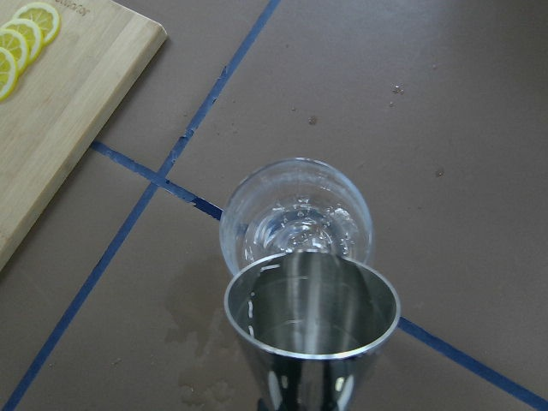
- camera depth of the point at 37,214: 38.8 cm.
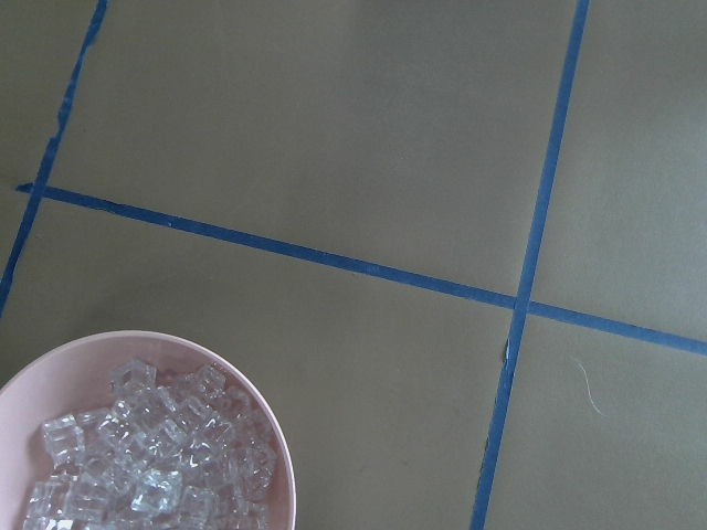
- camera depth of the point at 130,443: 34.9 cm.
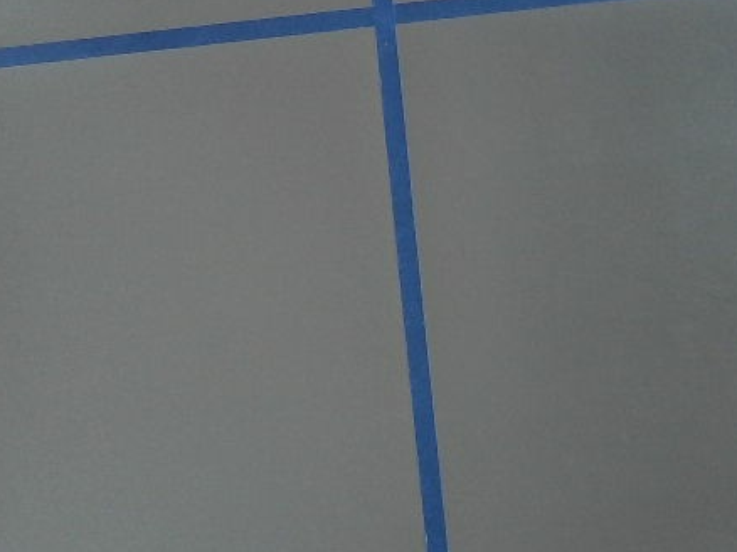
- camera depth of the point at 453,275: 38.2 cm.
